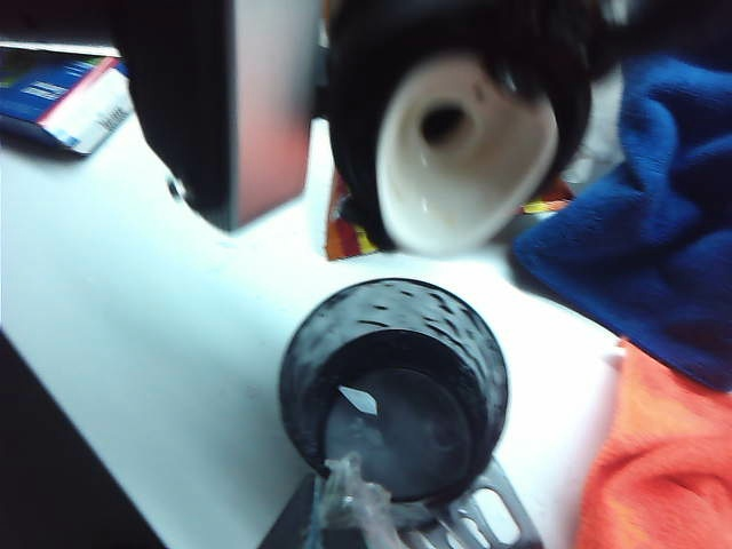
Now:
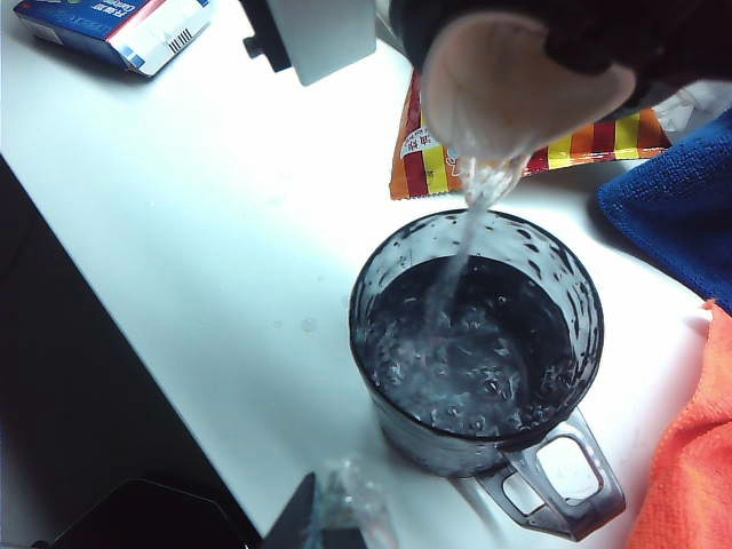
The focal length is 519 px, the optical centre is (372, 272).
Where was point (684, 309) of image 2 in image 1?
[601, 346]
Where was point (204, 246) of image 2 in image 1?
[143, 320]
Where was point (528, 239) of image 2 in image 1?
[442, 302]
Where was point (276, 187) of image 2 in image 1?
[214, 256]
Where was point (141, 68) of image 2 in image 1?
[75, 147]
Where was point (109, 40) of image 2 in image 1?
[40, 123]
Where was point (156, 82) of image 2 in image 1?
[91, 160]
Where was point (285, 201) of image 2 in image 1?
[224, 270]
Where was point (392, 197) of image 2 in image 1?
[329, 258]
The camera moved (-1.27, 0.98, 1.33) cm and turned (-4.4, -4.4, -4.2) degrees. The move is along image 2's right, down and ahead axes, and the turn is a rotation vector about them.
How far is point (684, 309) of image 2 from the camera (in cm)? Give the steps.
Match in image 1: (601, 346)
Lens distortion: small
Without the rotation = (601, 346) rotated by (4.4, 4.4, 4.2) degrees = (643, 326)
Disparity in x = 643 - 684 = -41 px
Pixels from centre = 643 - 372 = 271 px
Depth = (focal length * move right - pixels from centre * move ahead) / disparity = (519 * (-1.27) - 271 * 1.33) / (-41) = (-659.13 - 360.43) / (-41) = -1019.56 / (-41) = 24.9 cm
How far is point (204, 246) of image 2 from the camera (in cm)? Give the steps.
Match in image 1: (143, 320)
Lens distortion: small
Without the rotation = (143, 320) rotated by (4.4, 4.4, 4.2) degrees = (188, 264)
Disparity in y = 264 - 246 = 18 px
Pixels from centre = 264 - 272 = -8 px
Depth = (focal length * move down - pixels from centre * move ahead) / disparity = (519 * 0.98 - (-8) * 1.33) / 18 = (508.62 - (-10.64)) / 18 = 519.26 / 18 = 28.8 cm
